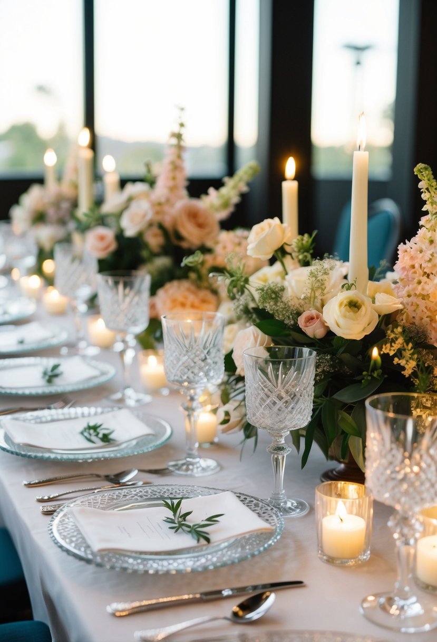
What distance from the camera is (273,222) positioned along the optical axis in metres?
1.32

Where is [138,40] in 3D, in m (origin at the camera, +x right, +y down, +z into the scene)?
(-0.63, -2.19, 5.85)

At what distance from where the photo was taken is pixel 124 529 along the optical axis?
94 cm

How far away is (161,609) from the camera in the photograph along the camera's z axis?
824 millimetres

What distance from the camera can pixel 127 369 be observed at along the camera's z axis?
5.51ft

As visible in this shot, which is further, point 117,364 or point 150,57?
point 150,57

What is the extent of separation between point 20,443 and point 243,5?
5551 millimetres

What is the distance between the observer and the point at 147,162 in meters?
2.31

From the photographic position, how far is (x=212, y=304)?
2.05 m

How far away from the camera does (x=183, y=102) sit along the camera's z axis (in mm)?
6145

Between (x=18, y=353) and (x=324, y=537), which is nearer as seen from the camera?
(x=324, y=537)

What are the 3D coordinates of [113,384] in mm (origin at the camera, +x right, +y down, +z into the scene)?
(-251, 150, 1787)

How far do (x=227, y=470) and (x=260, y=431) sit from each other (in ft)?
0.74

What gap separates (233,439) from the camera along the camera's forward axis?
1.43m

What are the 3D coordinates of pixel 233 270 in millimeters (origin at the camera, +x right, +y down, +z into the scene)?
(27, -92, 1358)

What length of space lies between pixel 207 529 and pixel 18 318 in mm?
1601

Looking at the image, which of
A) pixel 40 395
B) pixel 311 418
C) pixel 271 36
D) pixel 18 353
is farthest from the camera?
pixel 271 36

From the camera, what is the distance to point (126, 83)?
581 cm

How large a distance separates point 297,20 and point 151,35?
3.92ft

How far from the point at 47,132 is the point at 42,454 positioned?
15.5 feet

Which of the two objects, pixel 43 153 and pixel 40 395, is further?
pixel 43 153

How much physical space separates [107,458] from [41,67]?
15.9 feet

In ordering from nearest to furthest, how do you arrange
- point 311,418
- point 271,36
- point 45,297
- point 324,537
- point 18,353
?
point 324,537 → point 311,418 → point 18,353 → point 45,297 → point 271,36
